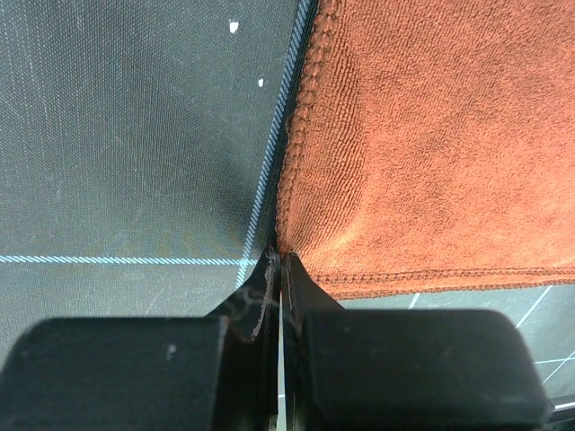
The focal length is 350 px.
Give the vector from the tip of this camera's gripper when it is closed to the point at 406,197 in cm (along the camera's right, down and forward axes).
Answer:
(5.4, -2.7, 0.2)

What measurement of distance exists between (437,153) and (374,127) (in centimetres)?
3.3

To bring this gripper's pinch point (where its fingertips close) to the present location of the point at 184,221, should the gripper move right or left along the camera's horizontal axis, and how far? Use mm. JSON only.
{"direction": "left", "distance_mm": 36}

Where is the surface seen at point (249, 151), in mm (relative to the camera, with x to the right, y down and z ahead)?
(-14, -24, 126)

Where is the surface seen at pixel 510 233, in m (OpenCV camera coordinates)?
(0.116, 0.009, 0.183)

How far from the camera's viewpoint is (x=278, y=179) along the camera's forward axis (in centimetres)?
13.5

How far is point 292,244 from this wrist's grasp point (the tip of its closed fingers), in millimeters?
9

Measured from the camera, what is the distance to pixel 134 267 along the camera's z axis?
139mm

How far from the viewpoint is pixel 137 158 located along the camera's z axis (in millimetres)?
117

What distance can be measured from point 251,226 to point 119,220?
0.161 ft

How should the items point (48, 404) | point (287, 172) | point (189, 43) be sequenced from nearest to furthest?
point (48, 404) → point (189, 43) → point (287, 172)

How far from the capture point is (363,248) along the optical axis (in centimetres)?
16.3

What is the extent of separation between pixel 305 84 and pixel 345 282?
0.098m

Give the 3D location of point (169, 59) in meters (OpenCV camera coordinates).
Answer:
(-0.035, -0.047, 0.103)

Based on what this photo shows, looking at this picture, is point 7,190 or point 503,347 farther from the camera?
point 7,190

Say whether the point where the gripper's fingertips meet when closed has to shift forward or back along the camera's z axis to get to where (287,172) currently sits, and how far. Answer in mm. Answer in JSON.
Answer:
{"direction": "back", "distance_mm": 20}

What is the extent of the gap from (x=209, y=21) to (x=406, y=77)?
0.220ft

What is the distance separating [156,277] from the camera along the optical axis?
0.145 metres

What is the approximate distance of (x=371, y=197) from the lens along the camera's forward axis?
0.146 metres

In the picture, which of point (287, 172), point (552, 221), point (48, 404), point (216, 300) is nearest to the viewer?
point (48, 404)

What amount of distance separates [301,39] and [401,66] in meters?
0.035

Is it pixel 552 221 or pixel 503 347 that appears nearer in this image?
pixel 503 347

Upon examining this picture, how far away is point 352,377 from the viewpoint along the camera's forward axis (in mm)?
31

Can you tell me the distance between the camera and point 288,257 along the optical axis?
134 millimetres

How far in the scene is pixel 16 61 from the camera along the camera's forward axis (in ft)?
0.309

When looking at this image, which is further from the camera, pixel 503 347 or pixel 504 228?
pixel 504 228

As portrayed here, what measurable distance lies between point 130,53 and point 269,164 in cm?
5.6
